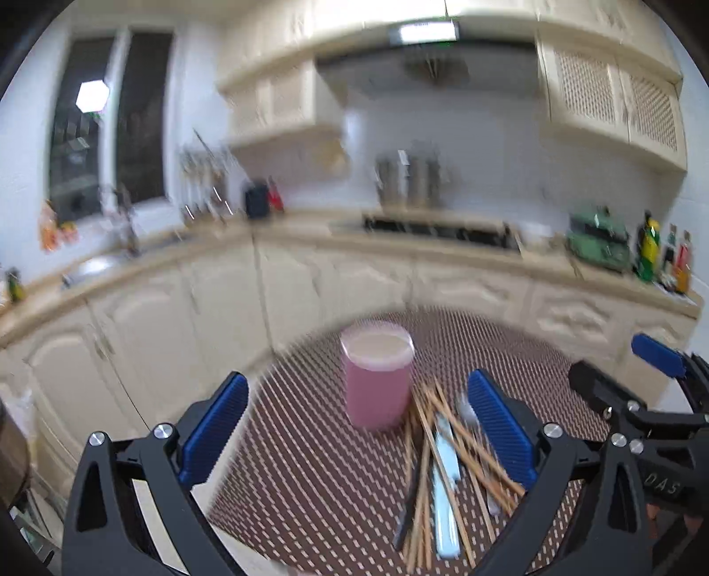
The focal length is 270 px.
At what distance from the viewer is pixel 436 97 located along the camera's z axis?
109.5 centimetres

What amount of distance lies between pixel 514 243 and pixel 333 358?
34.76 inches

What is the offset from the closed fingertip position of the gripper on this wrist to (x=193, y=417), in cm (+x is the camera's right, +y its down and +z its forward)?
(-5.7, 0.8, -5.5)

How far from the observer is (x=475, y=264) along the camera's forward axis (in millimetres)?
816

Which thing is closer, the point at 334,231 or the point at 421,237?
the point at 421,237

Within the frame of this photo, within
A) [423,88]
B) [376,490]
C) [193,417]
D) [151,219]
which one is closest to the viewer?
[193,417]

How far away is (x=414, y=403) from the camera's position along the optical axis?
340 mm

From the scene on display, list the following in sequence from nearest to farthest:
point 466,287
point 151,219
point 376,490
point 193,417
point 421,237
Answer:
point 193,417, point 376,490, point 466,287, point 421,237, point 151,219

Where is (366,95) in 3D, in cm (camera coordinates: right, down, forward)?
(5.3, -111.6, 121.7)

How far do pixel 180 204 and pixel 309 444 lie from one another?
64.15 inches

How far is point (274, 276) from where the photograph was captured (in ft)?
4.18

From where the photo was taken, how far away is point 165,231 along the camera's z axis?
4.137 ft

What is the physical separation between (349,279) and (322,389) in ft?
2.38

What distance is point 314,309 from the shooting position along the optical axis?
122.7 cm

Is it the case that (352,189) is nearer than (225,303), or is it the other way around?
(225,303)

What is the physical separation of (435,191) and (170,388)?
1427 mm

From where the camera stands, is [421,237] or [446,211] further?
[446,211]

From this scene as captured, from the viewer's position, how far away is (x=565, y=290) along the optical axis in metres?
0.69

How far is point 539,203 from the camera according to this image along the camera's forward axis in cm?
105.2

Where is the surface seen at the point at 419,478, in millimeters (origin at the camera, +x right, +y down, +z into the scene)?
(66, 193, 237)

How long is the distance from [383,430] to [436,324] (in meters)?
0.29

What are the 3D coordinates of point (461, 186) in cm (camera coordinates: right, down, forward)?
(52.9, -55.5, 122.9)

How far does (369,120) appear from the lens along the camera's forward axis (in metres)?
1.31

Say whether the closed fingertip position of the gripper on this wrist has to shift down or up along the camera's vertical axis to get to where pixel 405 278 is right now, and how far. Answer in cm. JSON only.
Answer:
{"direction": "up", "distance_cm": 9.6}

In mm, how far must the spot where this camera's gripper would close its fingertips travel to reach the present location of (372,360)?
156

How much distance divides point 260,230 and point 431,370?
42.70 inches

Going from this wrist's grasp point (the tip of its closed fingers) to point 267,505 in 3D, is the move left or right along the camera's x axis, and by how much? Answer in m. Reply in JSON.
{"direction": "left", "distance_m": 0.090}
